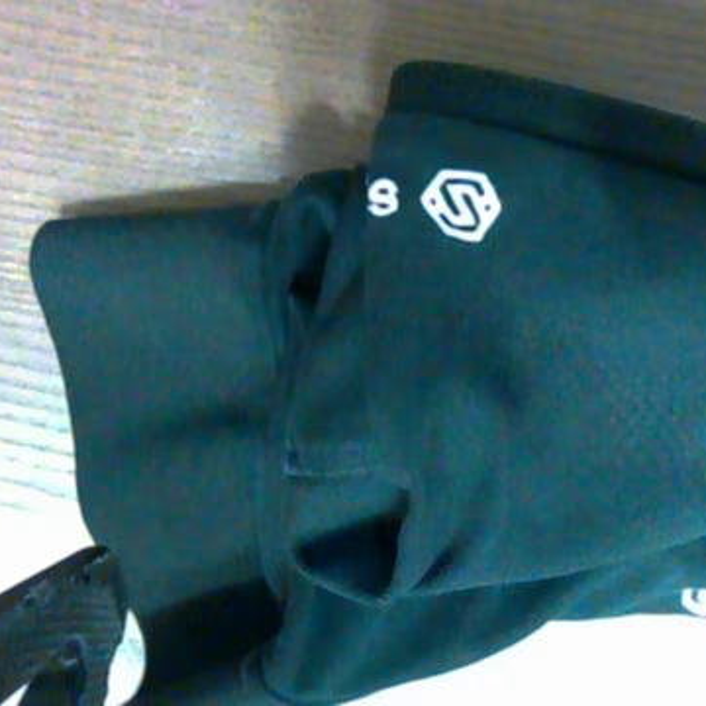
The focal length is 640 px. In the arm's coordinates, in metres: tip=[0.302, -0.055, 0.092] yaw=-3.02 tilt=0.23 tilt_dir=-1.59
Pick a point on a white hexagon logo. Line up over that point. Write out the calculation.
White hexagon logo: at (457, 197)
Going straight down, the gripper lands at: (414, 453)
Gap right in the image: about 0.010 m
Gap up in the image: about 0.056 m
Image right, in the arm's axes = (cos(yaw), sin(yaw)) = (cos(-3.02), sin(-3.02)) = (-0.993, -0.121)
Image up, in the arm's axes = (-sin(yaw), cos(yaw)) = (0.121, -0.993)
Move = gap right * image right + gap up * image up = 0.010 * (-0.993, -0.121) + 0.056 * (0.121, -0.993) = (-0.003, -0.057) m
Target = tip + move = (0.302, -0.055) + (-0.003, -0.057) = (0.299, -0.112) m
Length of the move = sqrt((-0.003)^2 + (-0.057)^2) = 0.057 m
Lined up before moving (within 0.02 m)? 0.057 >= 0.02, so no
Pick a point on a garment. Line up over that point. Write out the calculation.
Garment: at (467, 381)
Going straight down, the gripper lands at: (414, 453)
Gap right in the image: about 0.012 m
Gap up in the image: about 0.016 m
Image right, in the arm's axes = (cos(yaw), sin(yaw)) = (cos(-3.02), sin(-3.02)) = (-0.993, -0.121)
Image up, in the arm's axes = (-sin(yaw), cos(yaw)) = (0.121, -0.993)
Move = gap right * image right + gap up * image up = 0.012 * (-0.993, -0.121) + 0.016 * (0.121, -0.993) = (-0.010, -0.017) m
Target = tip + move = (0.302, -0.055) + (-0.010, -0.017) = (0.292, -0.072) m
Length of the move = sqrt((-0.010)^2 + (-0.017)^2) = 0.01972 m
Lined up before moving (within 0.02 m)? 0.01972 < 0.02, so yes
